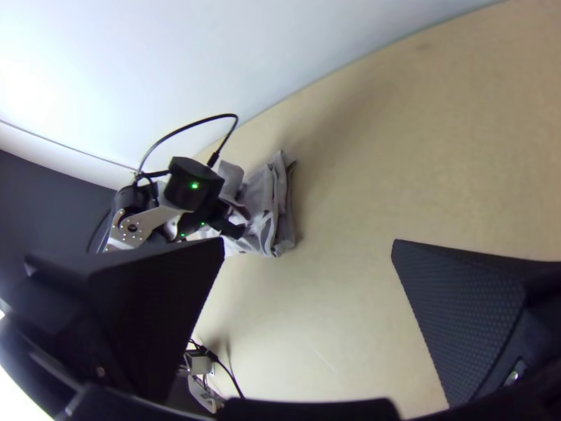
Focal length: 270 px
is pixel (192, 77) closer than 110cm to the camera
Answer: Yes
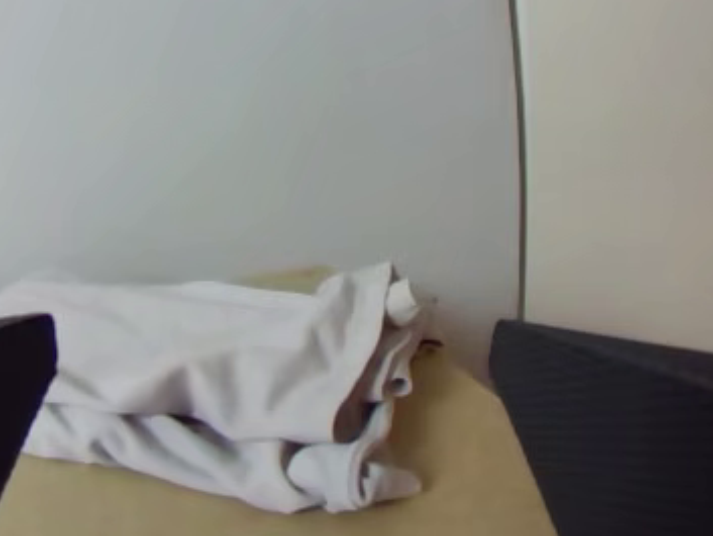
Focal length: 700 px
is pixel (97, 124) closer than 32cm to the camera
Answer: No
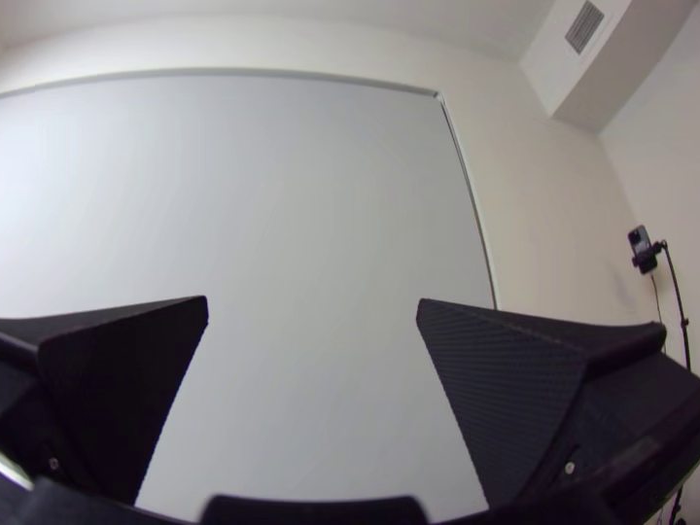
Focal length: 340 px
is pixel (131, 173) closer than 140cm to the camera
Answer: Yes
